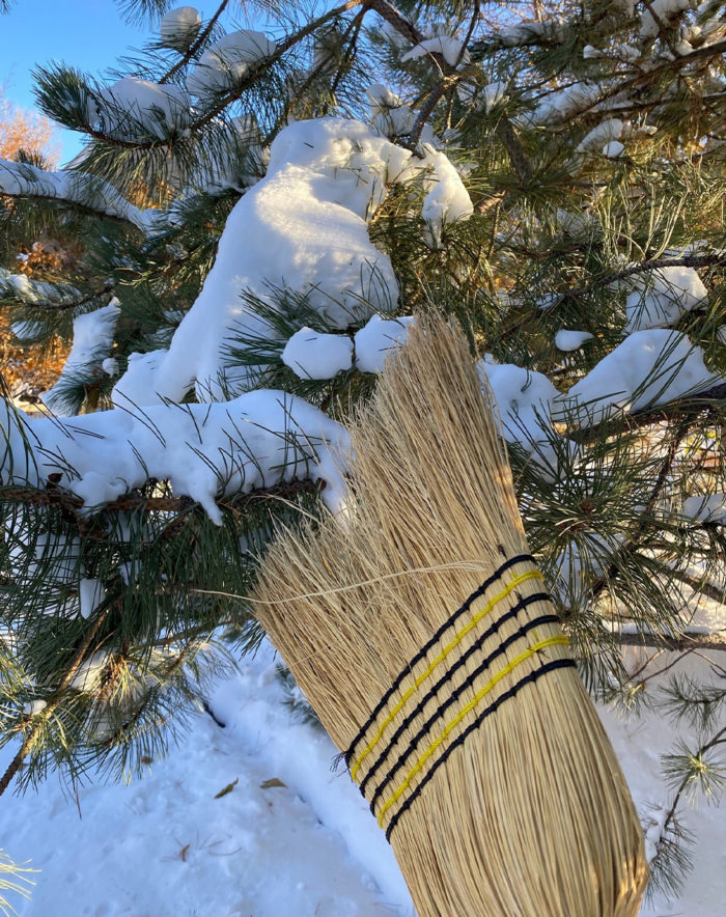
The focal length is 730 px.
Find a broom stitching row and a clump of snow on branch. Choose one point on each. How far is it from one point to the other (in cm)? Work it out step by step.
Broom stitching row: pixel (440, 660), depth ≈ 64.1 cm
Clump of snow on branch: pixel (302, 246), depth ≈ 104.0 cm
Offset in the image plane ≈ 50.2 cm
Depth offset = 104.0 − 64.1 = 39.9 cm
Straight-line distance = √(offset in the image plane² + depth offset²) = √(50.2² + 39.9²) = 64.1 cm
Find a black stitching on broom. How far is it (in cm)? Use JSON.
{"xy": [431, 643], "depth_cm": 64.8}
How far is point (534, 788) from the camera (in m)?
0.570
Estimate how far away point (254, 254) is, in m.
1.053
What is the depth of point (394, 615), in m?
0.678
